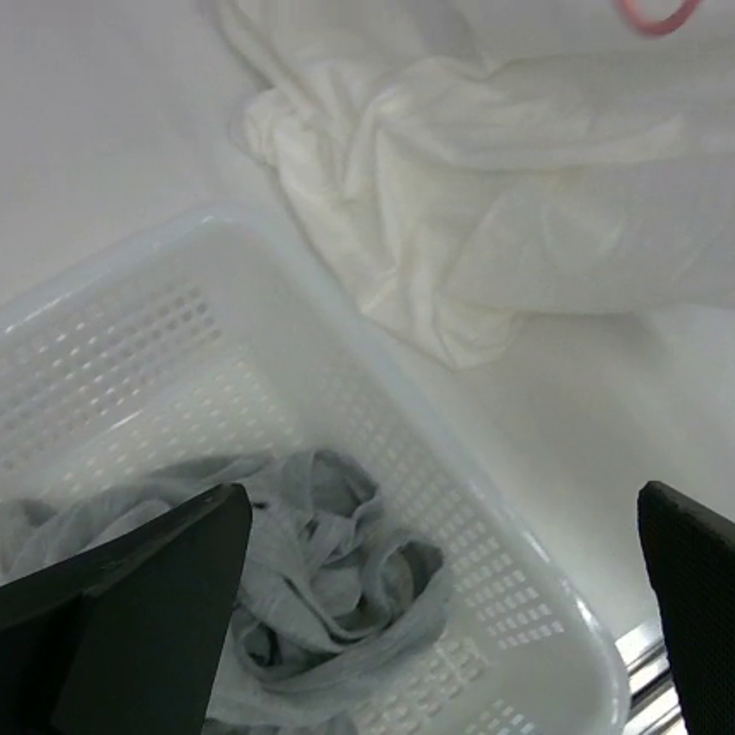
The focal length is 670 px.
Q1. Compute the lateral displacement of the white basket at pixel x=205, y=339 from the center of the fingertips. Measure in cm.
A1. The off-center distance of the white basket at pixel x=205, y=339 from the gripper centerline is 14.7 cm left.

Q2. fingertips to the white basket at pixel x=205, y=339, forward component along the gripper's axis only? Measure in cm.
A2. Along where the gripper points, the separation between its tips and the white basket at pixel x=205, y=339 is 22.5 cm.

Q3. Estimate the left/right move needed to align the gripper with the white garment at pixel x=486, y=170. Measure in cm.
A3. Seen from the wrist camera, the white garment at pixel x=486, y=170 is offset from the fingertips by 3.3 cm right.

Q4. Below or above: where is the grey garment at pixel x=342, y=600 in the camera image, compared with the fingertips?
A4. The grey garment at pixel x=342, y=600 appears below the fingertips in the camera image.

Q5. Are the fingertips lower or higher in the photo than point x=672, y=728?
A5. The fingertips are higher in the photo.

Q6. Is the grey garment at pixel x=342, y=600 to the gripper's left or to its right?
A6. Relative to the gripper, the grey garment at pixel x=342, y=600 is on the left.

